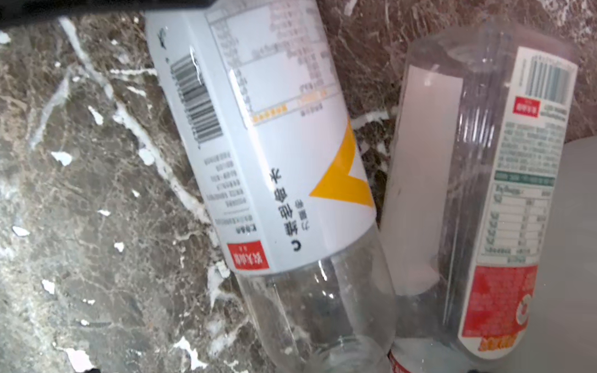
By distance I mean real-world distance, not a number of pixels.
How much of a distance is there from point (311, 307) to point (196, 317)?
0.239 ft

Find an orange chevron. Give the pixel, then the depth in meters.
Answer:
(348,180), 0.134 meters

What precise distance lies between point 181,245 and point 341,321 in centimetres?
8.4

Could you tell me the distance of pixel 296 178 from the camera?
125 mm

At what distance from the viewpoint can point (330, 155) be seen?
0.129 metres

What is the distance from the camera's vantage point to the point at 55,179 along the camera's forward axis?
162 mm

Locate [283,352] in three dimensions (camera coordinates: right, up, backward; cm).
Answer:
(-0.7, -6.4, -15.3)

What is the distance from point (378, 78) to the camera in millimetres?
209

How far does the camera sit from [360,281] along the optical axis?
0.475 ft

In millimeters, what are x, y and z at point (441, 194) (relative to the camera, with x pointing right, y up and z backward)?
(59, -3, -159)

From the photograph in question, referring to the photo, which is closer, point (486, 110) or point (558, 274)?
point (486, 110)

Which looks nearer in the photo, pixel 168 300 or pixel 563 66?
pixel 563 66

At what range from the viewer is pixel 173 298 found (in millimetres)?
179

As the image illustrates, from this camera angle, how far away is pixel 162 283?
0.177 m

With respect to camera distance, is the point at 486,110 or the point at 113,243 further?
the point at 113,243

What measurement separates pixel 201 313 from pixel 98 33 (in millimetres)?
134

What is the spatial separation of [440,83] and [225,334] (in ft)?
0.495

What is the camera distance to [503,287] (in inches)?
6.20
